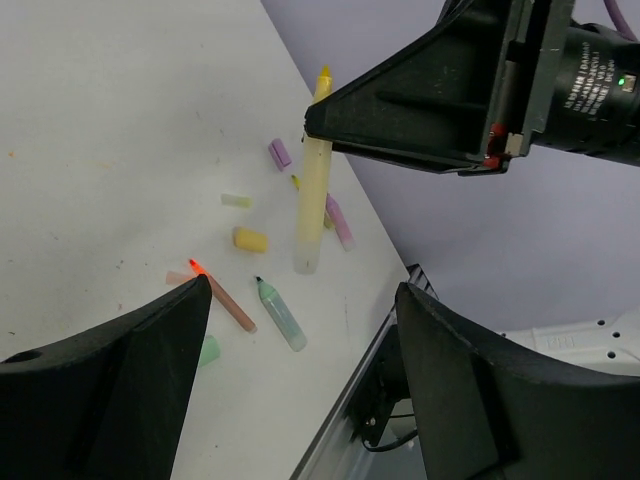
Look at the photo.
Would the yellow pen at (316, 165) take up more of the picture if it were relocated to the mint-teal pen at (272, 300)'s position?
no
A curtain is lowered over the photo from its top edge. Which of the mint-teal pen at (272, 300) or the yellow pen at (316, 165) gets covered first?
the yellow pen
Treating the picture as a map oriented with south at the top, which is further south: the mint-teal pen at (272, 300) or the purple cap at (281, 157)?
the purple cap
